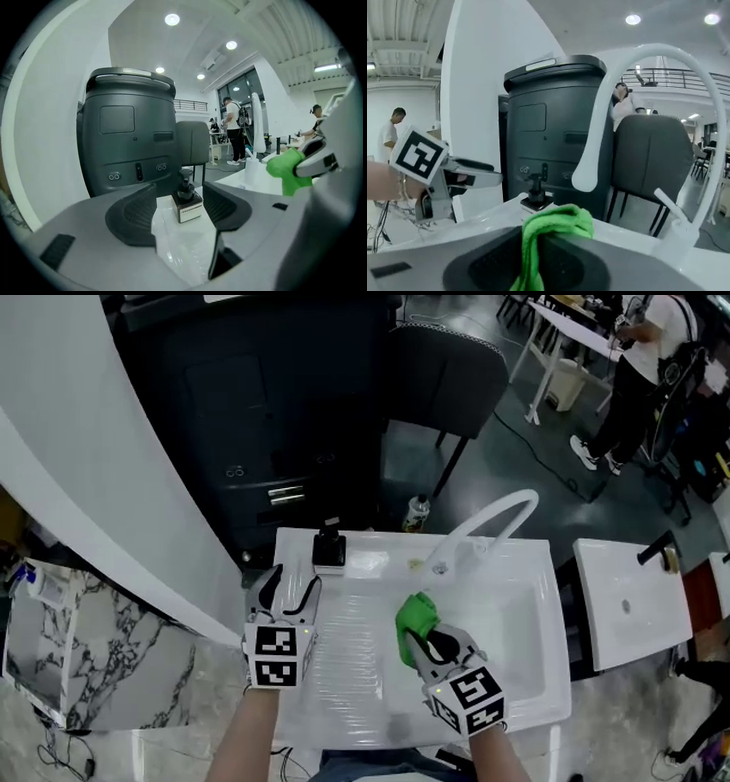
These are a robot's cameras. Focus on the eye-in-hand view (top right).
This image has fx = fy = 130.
- depth order point 626,179 vs the cloth near 555,223 - farther: point 626,179
- depth order point 431,76 vs point 554,282 - farther: point 431,76
- depth order point 486,176 vs point 644,152 - farther: point 644,152
- range to point 559,154 (millimeters): 555
- distance camera to point 559,60 (millimeters): 469
